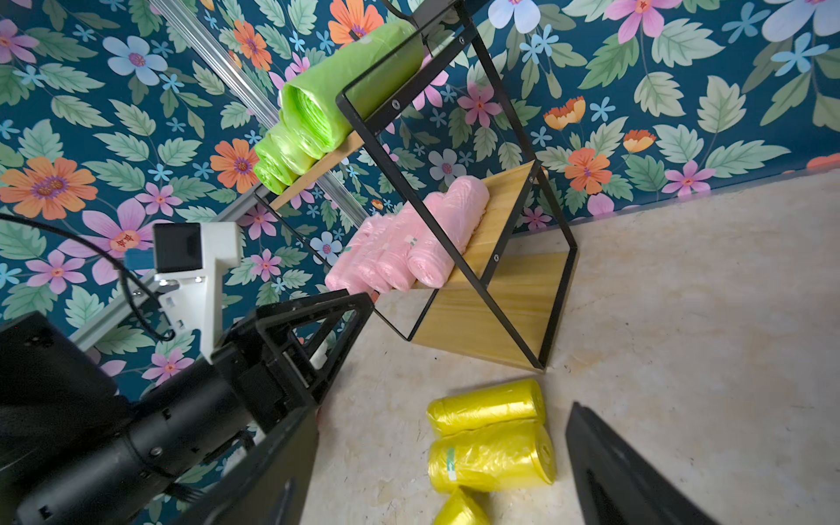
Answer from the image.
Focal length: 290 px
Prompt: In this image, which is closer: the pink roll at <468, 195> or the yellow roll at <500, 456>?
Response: The yellow roll

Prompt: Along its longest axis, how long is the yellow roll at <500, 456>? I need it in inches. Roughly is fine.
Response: 5 inches

